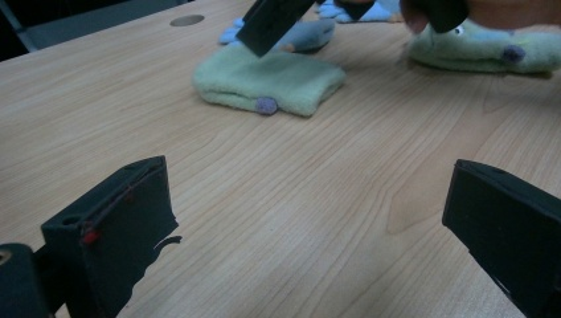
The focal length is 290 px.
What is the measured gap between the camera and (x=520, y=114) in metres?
0.196

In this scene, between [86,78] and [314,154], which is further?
[86,78]

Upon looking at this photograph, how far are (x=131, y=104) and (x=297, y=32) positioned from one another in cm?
17.7

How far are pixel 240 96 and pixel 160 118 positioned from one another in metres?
0.067

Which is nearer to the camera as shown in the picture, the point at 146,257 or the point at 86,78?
the point at 146,257

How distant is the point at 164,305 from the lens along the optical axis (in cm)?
12.2

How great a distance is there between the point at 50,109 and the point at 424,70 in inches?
13.18

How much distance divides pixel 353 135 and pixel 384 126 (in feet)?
0.077

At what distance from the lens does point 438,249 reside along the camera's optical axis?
5.13 inches

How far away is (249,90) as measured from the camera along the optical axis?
0.217 m

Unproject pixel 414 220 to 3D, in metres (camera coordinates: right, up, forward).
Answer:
(0.067, -0.030, 0.143)

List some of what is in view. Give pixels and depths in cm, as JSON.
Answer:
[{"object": "sock", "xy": [270, 80], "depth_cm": 22.0}]

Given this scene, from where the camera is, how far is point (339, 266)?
128 millimetres

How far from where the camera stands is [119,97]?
26.1 cm

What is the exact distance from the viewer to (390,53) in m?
0.279

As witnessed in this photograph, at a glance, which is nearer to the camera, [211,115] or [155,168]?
[155,168]

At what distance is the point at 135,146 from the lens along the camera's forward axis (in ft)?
0.672

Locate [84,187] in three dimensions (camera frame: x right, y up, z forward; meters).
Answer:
(-0.123, -0.018, 0.179)
